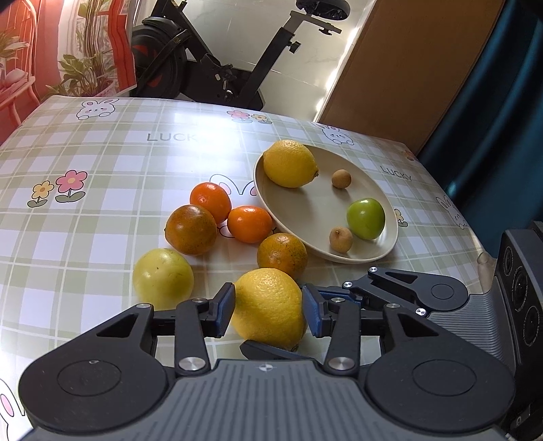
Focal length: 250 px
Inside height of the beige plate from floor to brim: 0.9 inches
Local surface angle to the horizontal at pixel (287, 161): 63 degrees
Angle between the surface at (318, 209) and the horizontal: 1 degree
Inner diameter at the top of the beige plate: 7.1 inches
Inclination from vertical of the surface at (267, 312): 53 degrees
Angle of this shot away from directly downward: 45 degrees
